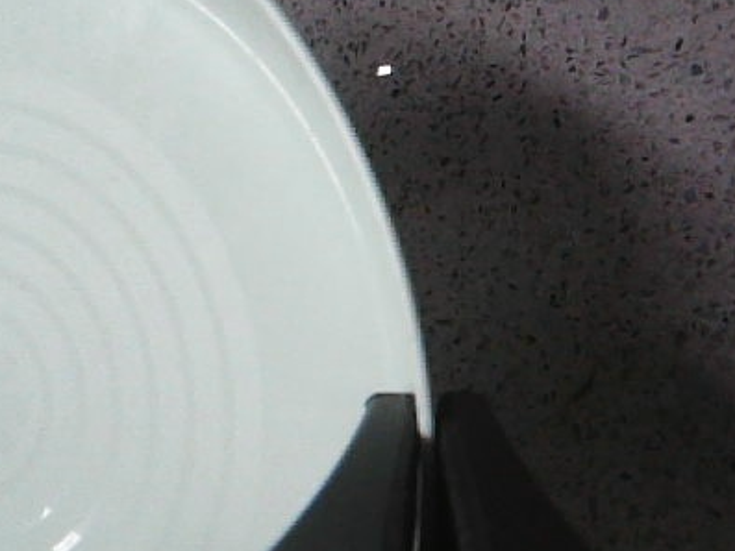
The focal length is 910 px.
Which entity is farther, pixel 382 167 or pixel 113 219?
pixel 382 167

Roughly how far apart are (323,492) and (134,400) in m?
0.065

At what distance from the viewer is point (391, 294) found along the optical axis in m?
0.130

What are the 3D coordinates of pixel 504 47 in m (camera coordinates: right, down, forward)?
(0.035, -0.059, 0.230)

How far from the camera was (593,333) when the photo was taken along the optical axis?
0.209 meters

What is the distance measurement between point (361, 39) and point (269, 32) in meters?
0.121

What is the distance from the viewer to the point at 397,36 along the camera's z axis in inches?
9.66

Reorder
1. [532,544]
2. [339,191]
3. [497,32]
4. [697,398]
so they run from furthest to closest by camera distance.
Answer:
1. [497,32]
2. [697,398]
3. [339,191]
4. [532,544]

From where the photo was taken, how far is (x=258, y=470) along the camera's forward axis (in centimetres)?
13.9

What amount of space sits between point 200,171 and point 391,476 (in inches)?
2.60

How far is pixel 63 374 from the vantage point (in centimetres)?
15.2

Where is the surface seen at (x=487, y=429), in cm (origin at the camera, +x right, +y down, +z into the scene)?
(1.4, 1.8, 10.4)

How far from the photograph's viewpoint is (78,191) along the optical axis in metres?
0.149

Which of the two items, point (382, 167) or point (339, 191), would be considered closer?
point (339, 191)

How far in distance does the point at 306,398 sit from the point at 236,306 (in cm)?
1.8

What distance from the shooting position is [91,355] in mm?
150

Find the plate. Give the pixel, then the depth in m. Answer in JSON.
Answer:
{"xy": [62, 296], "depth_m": 0.151}

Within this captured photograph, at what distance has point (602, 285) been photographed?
0.687ft
